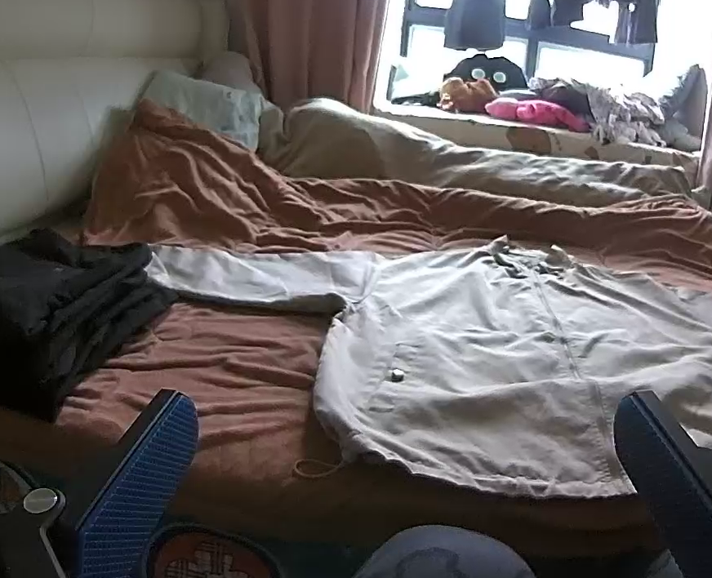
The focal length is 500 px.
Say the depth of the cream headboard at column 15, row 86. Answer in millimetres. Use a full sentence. The z-distance from the camera to the cream headboard at column 15, row 86 is 816 mm.
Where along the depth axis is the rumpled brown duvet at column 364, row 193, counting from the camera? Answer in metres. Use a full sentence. In this image, the depth of the rumpled brown duvet at column 364, row 193 is roughly 1.254 m.
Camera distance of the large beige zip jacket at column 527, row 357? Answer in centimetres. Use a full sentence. Along the camera's viewing axis, the large beige zip jacket at column 527, row 357 is 62.4 cm out.
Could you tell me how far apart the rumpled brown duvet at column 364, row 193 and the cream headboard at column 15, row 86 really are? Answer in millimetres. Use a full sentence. The 3D distance between the rumpled brown duvet at column 364, row 193 and the cream headboard at column 15, row 86 comes to 887 mm.
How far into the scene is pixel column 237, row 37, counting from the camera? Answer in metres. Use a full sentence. From the lens, pixel column 237, row 37 is about 1.780 m away.
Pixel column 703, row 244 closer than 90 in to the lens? yes
